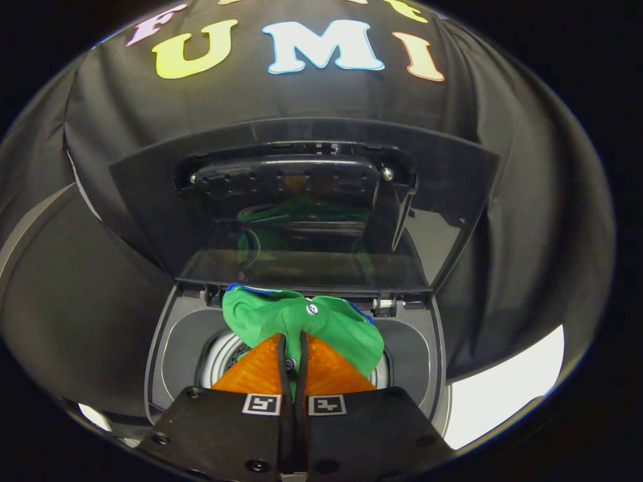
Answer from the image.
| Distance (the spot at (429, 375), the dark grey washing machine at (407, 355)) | 5.4 centimeters. |
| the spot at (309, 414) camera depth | 5.1 centimeters. |
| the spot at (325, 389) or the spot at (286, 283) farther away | The spot at (286, 283). |
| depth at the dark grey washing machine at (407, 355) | 24.1 centimeters. |
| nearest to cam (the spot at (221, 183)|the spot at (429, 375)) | The spot at (221, 183). |
